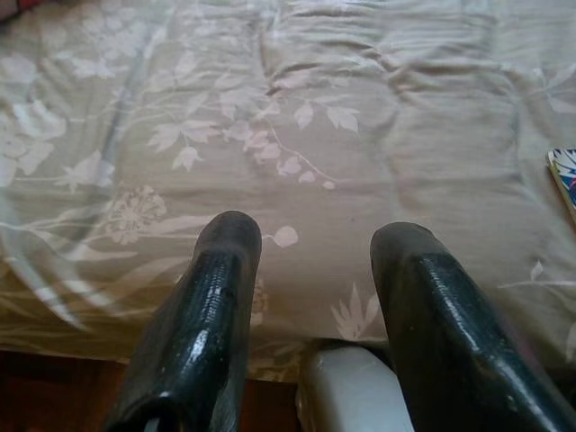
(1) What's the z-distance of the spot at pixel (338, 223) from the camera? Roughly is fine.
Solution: 33 centimeters
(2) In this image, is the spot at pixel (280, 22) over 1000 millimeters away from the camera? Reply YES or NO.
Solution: NO
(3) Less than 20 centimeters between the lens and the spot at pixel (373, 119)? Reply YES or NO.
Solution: NO
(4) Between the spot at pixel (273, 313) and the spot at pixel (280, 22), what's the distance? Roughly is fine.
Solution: 36 centimeters
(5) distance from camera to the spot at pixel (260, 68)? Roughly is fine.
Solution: 42 centimeters
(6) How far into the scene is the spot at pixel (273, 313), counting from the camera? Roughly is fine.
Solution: 32 centimeters
